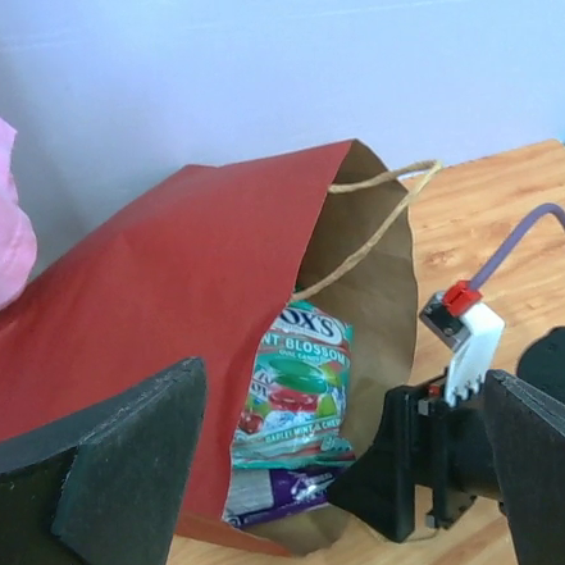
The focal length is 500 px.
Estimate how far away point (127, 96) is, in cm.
44.2
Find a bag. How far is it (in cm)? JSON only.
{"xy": [190, 272], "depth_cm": 30.2}
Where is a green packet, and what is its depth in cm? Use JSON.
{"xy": [292, 415], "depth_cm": 38.3}
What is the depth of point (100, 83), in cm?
42.3
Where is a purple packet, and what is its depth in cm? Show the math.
Pixel: (264, 496)
Edge pixels: (282, 469), (283, 517)
Span in pixels = sqrt((283 - 282)^2 + (517 - 469)^2) = 48 px
Actual span ≈ 3.5 cm
Depth = focal length * actual span / span in pixels = 500 * 3.5 / 48 = 36.5 cm
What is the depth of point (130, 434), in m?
0.098
